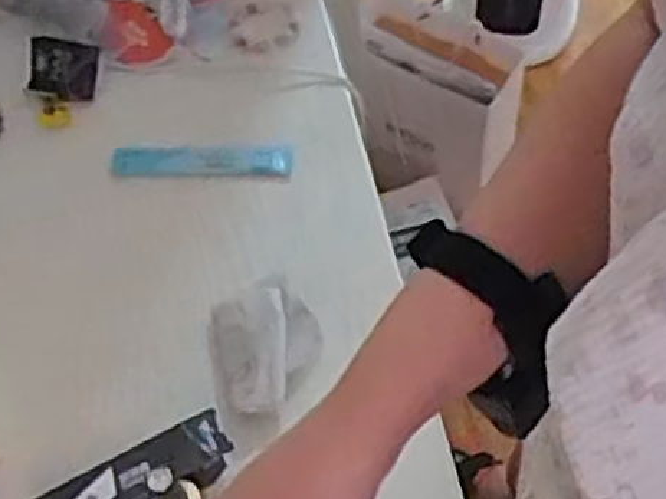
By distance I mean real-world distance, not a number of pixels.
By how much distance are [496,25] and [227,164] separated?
113.5cm

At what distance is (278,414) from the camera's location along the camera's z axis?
71.5 cm

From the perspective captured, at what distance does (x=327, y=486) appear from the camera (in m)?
0.435

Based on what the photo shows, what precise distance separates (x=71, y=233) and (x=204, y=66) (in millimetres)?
202

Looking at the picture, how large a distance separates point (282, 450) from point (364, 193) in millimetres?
406

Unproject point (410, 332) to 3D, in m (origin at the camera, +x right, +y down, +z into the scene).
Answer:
(0.035, 0.038, 0.442)

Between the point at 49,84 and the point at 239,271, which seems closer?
the point at 239,271

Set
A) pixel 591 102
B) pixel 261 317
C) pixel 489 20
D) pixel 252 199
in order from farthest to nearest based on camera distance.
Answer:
pixel 489 20 > pixel 252 199 > pixel 261 317 > pixel 591 102

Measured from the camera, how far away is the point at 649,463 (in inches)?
13.01

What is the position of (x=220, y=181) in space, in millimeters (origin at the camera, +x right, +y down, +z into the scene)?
(-96, -58, 847)

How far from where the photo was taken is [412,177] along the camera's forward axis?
1634 millimetres

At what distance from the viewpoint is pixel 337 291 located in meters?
0.759

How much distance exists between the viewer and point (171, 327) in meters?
0.757

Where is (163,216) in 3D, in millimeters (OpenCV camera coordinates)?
(-141, -28, 828)

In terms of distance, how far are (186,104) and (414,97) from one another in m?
0.697

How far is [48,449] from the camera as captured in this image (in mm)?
711

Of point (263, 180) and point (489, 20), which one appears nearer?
point (263, 180)

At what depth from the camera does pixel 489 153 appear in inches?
56.71

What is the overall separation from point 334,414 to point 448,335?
0.062 m

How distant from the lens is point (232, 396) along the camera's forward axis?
71.7cm

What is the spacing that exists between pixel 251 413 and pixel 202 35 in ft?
1.245

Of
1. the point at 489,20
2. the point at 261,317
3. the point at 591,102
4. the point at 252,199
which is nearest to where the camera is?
the point at 591,102

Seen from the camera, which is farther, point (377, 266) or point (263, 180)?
point (263, 180)
